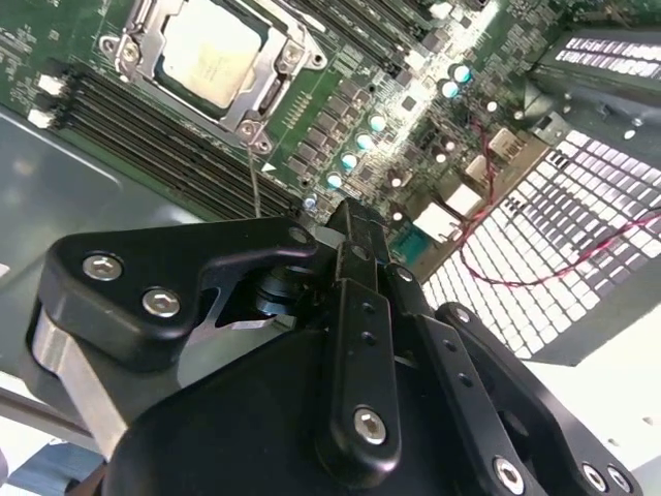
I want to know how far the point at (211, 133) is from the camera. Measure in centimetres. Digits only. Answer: 23.4
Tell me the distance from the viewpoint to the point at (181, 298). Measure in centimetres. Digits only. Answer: 7.3
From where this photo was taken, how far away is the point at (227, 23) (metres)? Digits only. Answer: 0.199
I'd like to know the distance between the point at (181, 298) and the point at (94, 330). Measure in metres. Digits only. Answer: 0.014
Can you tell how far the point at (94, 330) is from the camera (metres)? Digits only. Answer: 0.066
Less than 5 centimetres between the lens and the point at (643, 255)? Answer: no
